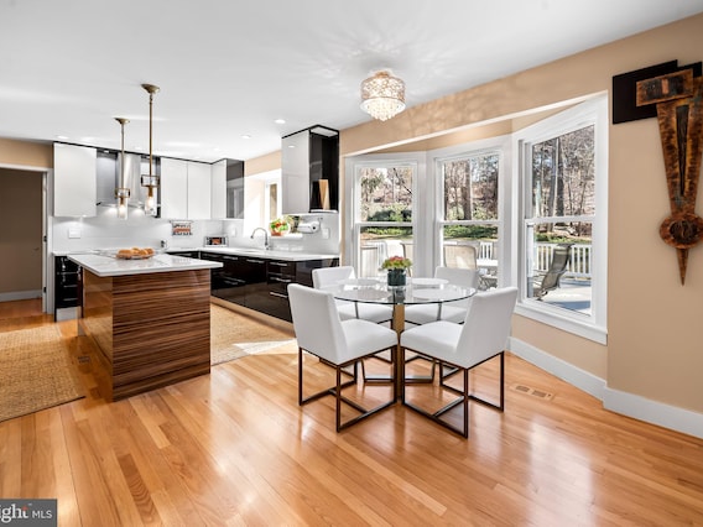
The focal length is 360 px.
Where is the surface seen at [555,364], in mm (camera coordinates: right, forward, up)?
(1672, 2909, -827)

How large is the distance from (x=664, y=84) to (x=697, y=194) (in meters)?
0.67

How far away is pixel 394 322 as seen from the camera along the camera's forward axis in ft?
8.87

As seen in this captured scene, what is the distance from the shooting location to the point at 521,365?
316 cm

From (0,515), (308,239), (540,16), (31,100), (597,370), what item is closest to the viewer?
(0,515)

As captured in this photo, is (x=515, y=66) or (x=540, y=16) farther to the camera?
(x=515, y=66)

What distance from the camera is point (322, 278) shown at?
3.38m

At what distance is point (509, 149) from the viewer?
11.2ft

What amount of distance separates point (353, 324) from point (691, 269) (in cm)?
207

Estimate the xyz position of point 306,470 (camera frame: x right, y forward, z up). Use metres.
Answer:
(-0.22, 1.83, -1.04)

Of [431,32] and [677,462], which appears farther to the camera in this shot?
[431,32]

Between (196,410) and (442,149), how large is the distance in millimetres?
3367

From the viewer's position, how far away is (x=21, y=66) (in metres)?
2.82

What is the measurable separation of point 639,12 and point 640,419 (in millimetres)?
2403

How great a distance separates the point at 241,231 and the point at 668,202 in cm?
596

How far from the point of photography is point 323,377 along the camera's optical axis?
2998 millimetres

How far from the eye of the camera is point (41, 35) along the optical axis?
2.36 m

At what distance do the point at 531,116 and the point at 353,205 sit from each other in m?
2.08

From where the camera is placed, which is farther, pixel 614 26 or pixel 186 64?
pixel 186 64

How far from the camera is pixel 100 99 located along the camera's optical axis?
3.48 meters

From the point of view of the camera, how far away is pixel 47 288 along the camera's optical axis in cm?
527

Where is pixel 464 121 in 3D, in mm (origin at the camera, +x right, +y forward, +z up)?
(984, 3107, 1227)

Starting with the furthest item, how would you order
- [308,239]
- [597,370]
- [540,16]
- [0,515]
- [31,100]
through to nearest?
1. [308,239]
2. [31,100]
3. [597,370]
4. [540,16]
5. [0,515]
